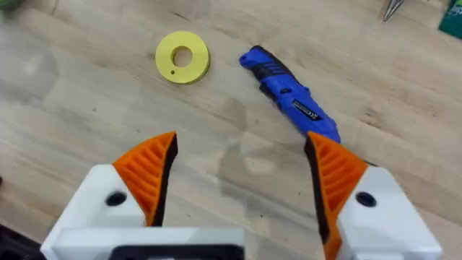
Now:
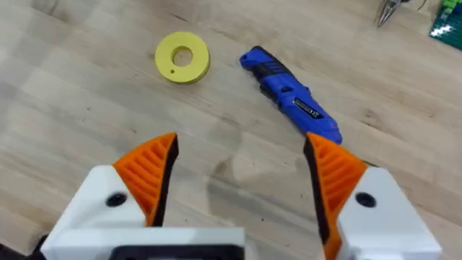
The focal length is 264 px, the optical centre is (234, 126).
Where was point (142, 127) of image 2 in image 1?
[145, 127]
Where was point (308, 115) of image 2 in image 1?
[307, 117]
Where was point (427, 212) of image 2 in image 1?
[424, 211]
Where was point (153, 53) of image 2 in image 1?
[153, 53]
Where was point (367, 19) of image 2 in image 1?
[373, 12]
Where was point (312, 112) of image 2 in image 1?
[310, 114]
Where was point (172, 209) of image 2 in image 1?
[176, 205]
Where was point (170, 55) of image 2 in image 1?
[170, 55]
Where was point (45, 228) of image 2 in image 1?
hidden
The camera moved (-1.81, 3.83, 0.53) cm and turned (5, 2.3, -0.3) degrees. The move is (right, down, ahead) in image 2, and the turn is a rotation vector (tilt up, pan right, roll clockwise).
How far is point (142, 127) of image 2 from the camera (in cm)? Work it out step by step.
In image 1: (145, 127)
Lens distortion: small
Without the rotation = (145, 127) rotated by (-5, -2.3, 0.3) degrees = (133, 150)
Shift in y = 150 - 127 = 23 px
Pixels from centre = 150 - 126 = 24 px
Depth = (focal length * move down - pixels from centre * move ahead) / shift = (264 * 3.83 - 24 * 0.53) / 23 = (1011.12 - 12.72) / 23 = 998.4 / 23 = 43.4 cm
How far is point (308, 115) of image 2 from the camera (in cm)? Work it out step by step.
In image 1: (307, 117)
Lens distortion: small
Without the rotation = (307, 117) rotated by (-5, -2.3, 0.3) degrees = (296, 140)
Shift in y = 140 - 115 = 25 px
Pixels from centre = 140 - 126 = 14 px
Depth = (focal length * move down - pixels from centre * move ahead) / shift = (264 * 3.83 - 14 * 0.53) / 25 = (1011.12 - 7.42) / 25 = 1003.7 / 25 = 40.1 cm
